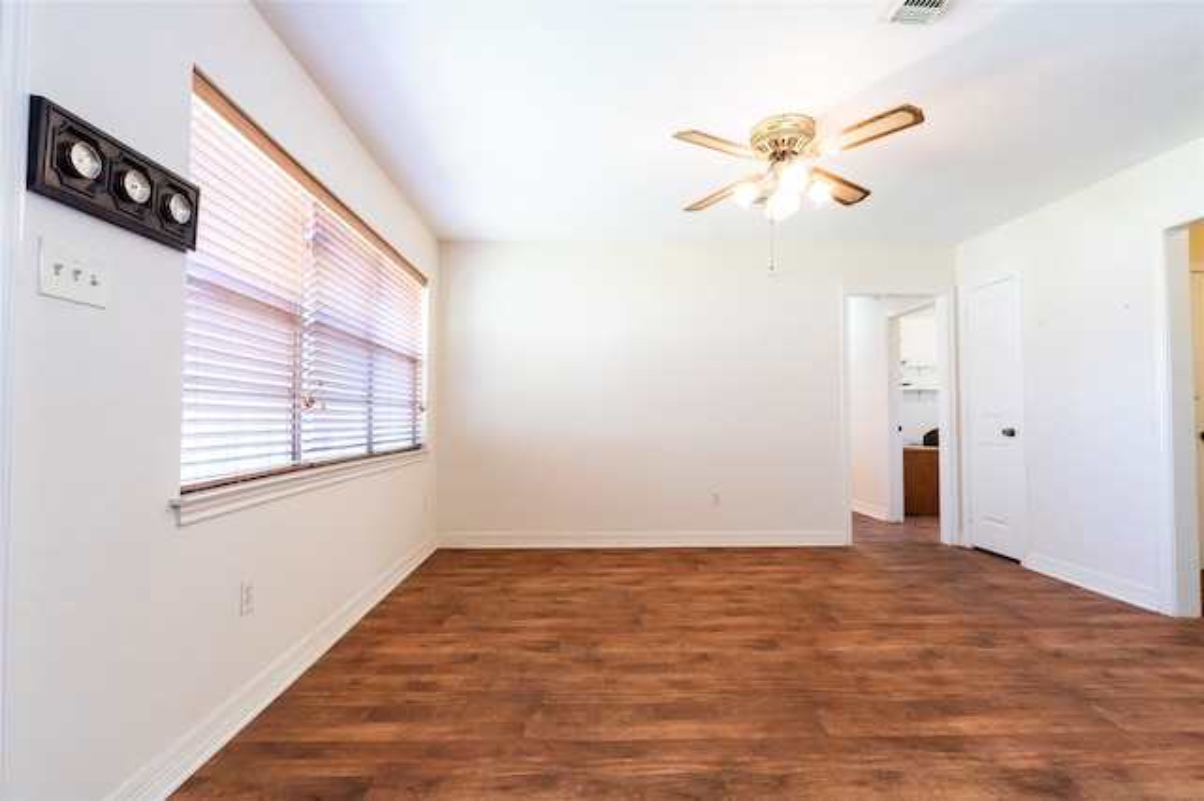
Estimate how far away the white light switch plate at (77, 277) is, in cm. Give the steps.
Edge pixels: (37, 274), (107, 274)
Physical size ≈ 15.8 cm
Size in pixels = 107 - 37 = 70 px
Focal length ≈ 490 px
Distance from the camera = focal length · physical size / size in pixels = 490 · 15.8 / 70 = 110.6 cm
